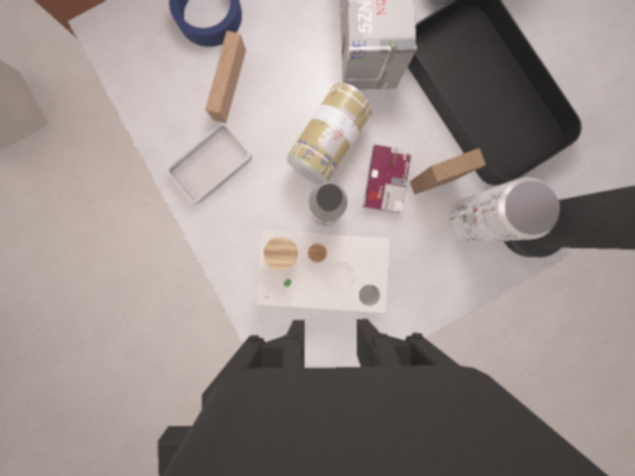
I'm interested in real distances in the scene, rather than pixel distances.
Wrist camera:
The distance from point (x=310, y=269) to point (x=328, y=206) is 99 millimetres.
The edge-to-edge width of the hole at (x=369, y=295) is 29 millimetres.
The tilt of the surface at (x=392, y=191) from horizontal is 0 degrees.
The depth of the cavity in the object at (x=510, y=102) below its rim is 29 millimetres.
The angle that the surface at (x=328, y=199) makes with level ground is 0 degrees.
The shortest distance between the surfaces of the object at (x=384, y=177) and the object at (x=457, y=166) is 6 millimetres.
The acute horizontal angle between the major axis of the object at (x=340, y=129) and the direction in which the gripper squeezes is 57 degrees.
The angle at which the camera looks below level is 87 degrees.
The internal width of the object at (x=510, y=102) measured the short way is 139 millimetres.
